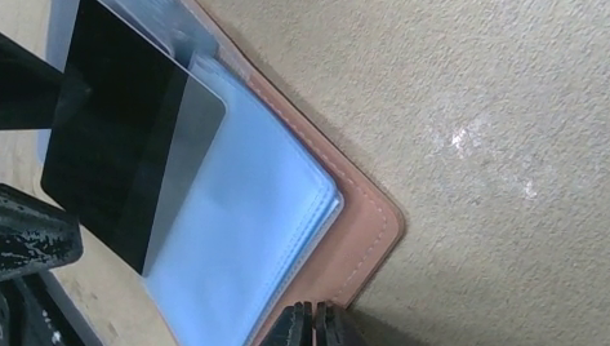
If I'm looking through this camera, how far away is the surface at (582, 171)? It's roughly 10.1 cm from the lens.
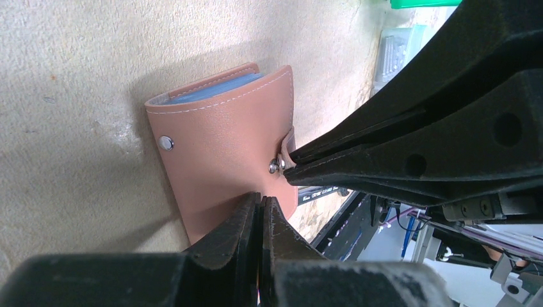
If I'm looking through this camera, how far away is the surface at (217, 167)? It's roughly 12.6 cm from the lens.
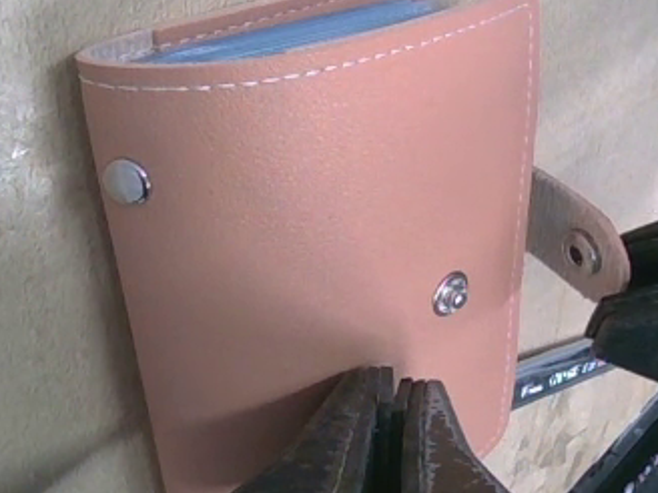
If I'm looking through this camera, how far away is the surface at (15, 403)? It's roughly 13.1 cm from the lens.
